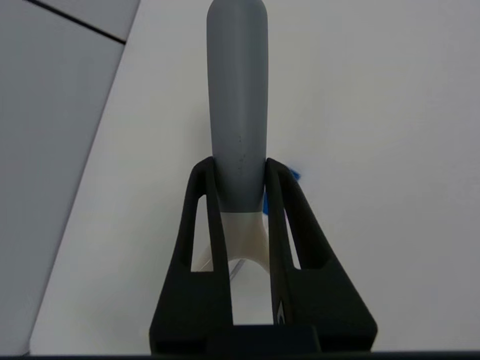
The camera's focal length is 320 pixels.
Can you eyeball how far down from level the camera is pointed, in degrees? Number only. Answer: 68
